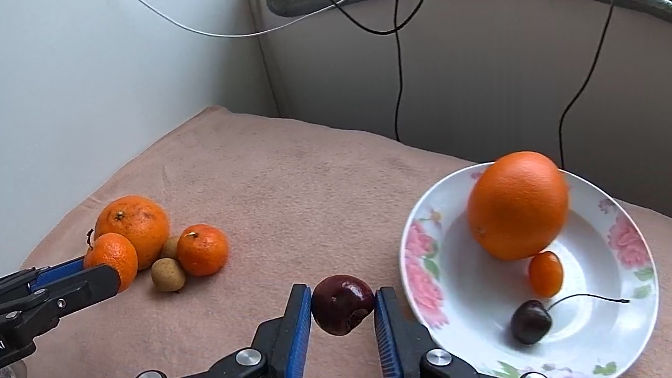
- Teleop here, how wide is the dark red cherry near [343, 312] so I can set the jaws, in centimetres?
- 2.3cm
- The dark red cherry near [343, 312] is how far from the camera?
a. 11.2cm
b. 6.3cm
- a
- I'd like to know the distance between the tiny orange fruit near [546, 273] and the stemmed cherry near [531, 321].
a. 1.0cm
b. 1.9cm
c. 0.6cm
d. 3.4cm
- d
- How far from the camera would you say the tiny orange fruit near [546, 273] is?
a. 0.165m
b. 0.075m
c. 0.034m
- a
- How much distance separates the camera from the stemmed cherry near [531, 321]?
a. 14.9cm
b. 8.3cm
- a
